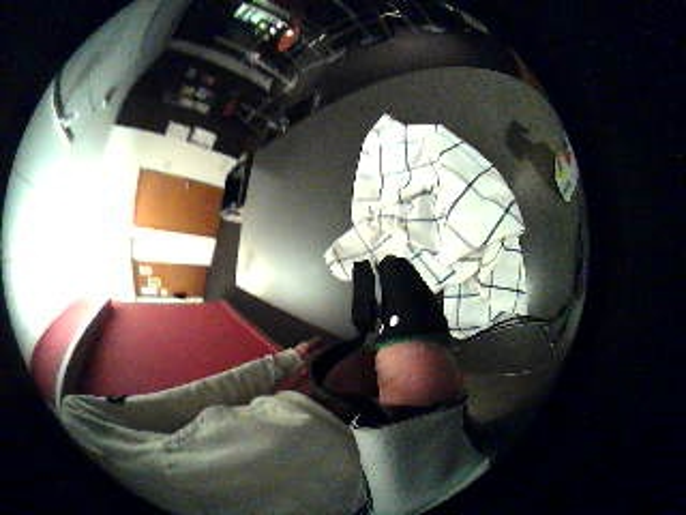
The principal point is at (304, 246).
> Guess how far pixel (316, 166) is from the lens.
18.1 inches
> Estimate depth: pixel (206, 207).
111.4 inches
> From where this photo was taken, how far away is pixel (273, 211)?
22.2 inches
> Which of pixel (365, 155) and pixel (294, 170) is the camera farther from?
Pixel (294, 170)
> What's farther from the viewpoint: pixel (335, 138) or pixel (408, 200)?
Pixel (335, 138)
> What is the direct line distance between pixel (365, 155) and pixel (294, 170)?
9.7 inches
> How far is pixel (316, 166) to pixel (408, 200)?
11.2 inches
